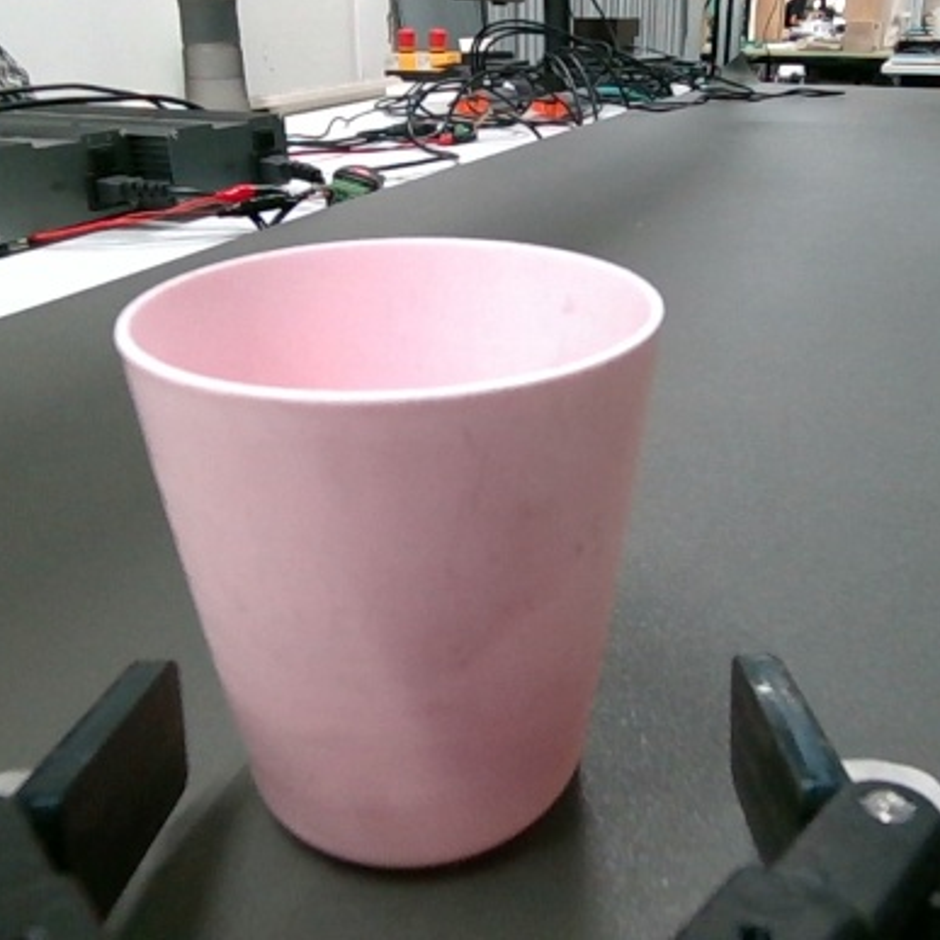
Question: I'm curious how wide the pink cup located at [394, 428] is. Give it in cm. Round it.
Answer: ~6 cm

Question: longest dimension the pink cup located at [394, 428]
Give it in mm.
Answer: ~99 mm

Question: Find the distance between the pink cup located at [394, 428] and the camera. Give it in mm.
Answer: ~104 mm

